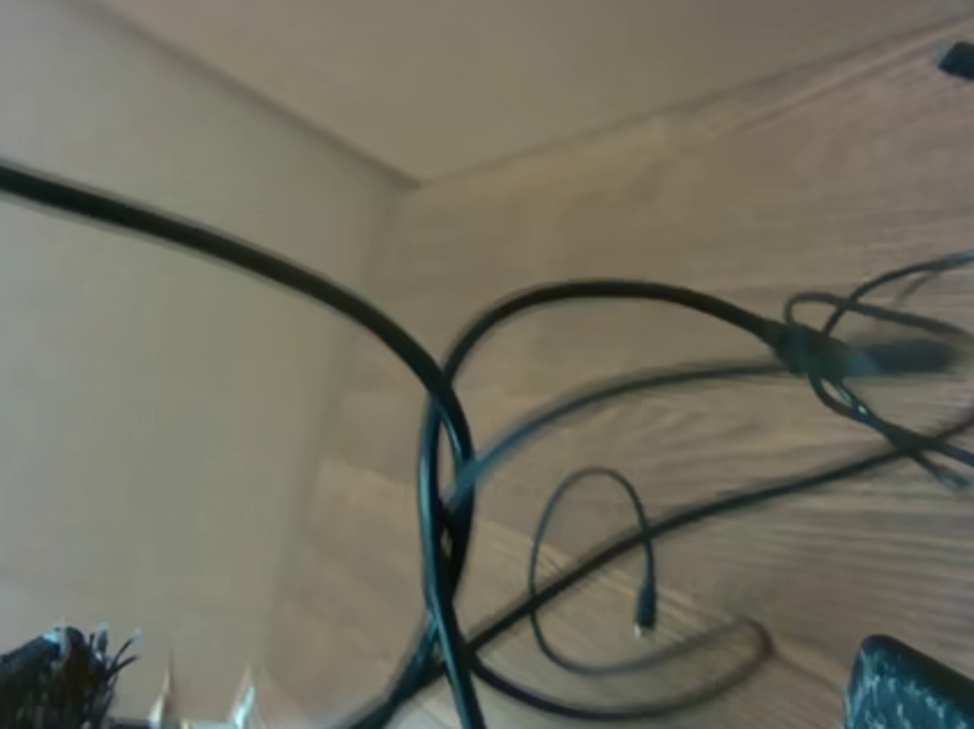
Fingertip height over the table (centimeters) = 33.9
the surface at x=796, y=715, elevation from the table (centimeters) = 0.0
